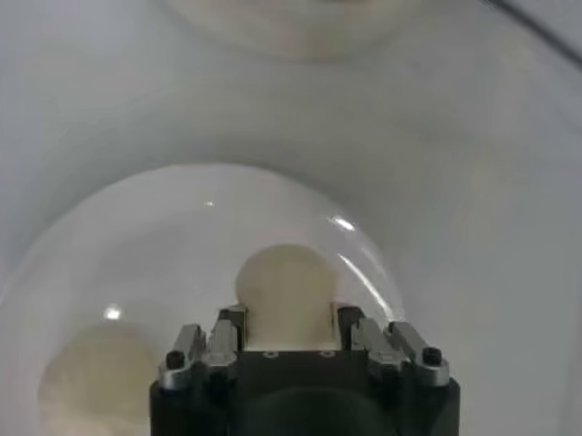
Question: What's nearer the camera in this picture, the point at 185,308 or the point at 507,146?
Answer: The point at 185,308.

Question: depth of the point at 249,130
Answer: 12.0 inches.

Question: how far the point at 509,225 from the point at 449,69
Answer: 5.9 inches.

Question: what depth is the point at 0,335 at
Answer: 9.8 inches.

